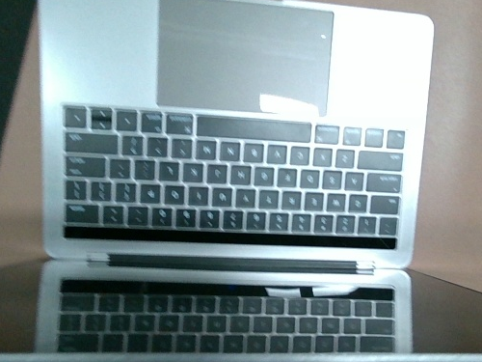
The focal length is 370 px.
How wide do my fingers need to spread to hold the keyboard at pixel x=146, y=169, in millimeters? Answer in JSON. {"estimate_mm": 91}
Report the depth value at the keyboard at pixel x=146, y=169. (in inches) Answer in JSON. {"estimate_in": 11.5}
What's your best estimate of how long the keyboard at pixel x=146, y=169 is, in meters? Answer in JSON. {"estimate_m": 0.271}
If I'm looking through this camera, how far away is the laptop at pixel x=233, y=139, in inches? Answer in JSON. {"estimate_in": 11.7}
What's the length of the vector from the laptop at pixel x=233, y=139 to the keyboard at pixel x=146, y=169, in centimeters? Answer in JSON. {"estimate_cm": 7.3}
